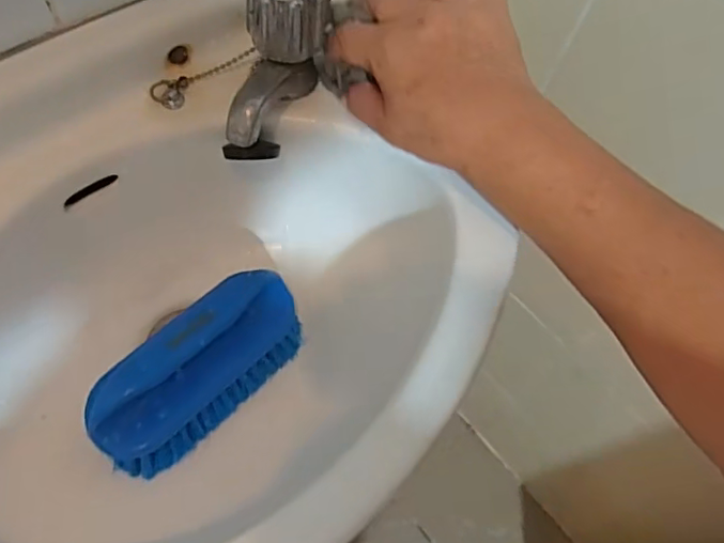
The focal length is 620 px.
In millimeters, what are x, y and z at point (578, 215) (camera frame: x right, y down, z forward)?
(101, -28, 307)

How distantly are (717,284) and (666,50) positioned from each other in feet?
0.906

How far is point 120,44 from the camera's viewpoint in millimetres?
354

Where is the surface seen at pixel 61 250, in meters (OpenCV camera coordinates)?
(-0.187, -0.013, 0.373)

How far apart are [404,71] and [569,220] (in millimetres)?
113

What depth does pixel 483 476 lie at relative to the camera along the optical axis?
131.1 cm

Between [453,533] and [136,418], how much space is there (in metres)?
1.065

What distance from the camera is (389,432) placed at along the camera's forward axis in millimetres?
316

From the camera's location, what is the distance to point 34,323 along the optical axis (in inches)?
14.61

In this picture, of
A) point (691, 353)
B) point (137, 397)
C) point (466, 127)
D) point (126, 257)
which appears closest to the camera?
point (691, 353)

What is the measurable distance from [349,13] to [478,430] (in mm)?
1099

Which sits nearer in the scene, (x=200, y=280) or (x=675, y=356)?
(x=675, y=356)

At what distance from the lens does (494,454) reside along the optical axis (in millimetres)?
1315

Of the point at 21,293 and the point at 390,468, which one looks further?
the point at 21,293

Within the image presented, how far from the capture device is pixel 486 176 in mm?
331

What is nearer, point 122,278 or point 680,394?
point 680,394

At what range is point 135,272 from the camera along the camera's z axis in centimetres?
41.8

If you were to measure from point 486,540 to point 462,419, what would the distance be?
0.220 meters

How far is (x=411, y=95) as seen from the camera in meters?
0.328

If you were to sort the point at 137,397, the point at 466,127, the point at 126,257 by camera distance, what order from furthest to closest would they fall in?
the point at 126,257 → the point at 137,397 → the point at 466,127

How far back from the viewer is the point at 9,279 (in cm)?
34.7

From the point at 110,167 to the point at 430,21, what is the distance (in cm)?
21.2

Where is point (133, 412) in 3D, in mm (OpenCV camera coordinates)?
(-133, 80, 359)
